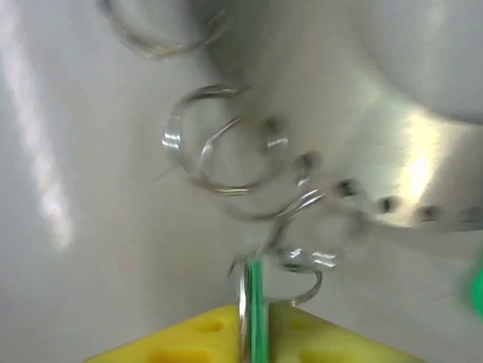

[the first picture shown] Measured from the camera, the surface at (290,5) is 3 inches away.
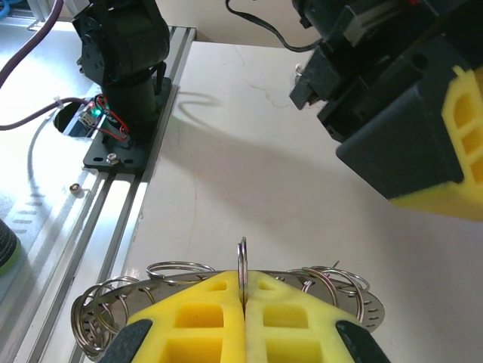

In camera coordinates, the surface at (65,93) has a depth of 17 inches.
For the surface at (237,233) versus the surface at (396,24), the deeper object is the surface at (237,233).
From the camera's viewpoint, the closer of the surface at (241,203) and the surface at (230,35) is the surface at (241,203).
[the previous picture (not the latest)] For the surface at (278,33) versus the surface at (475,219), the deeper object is the surface at (475,219).
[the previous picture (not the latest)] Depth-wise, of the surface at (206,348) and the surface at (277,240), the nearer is the surface at (206,348).
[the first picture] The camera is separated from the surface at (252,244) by 4 inches.
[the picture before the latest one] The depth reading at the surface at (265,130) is 4 inches.
